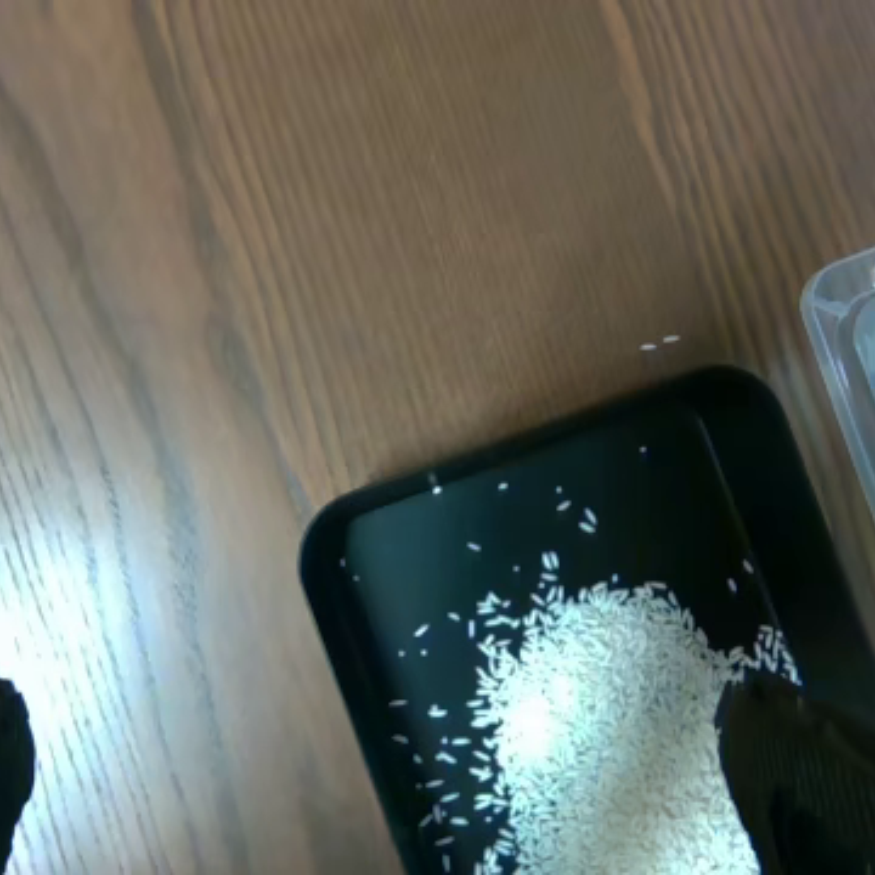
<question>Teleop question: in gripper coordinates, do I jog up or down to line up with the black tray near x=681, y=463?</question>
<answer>Down.</answer>
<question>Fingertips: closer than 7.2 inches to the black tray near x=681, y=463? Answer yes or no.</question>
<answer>No.</answer>
